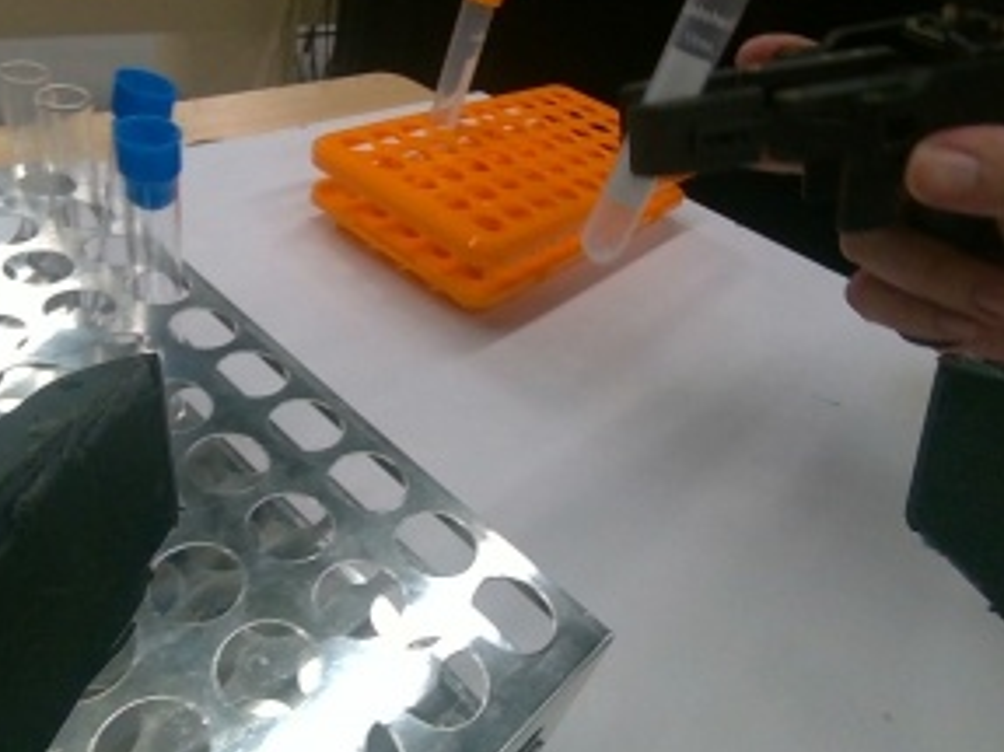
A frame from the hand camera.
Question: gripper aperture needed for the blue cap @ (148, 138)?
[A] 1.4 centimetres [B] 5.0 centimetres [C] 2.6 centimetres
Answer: A

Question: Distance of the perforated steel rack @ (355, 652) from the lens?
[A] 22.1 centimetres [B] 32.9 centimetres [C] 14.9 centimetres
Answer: C

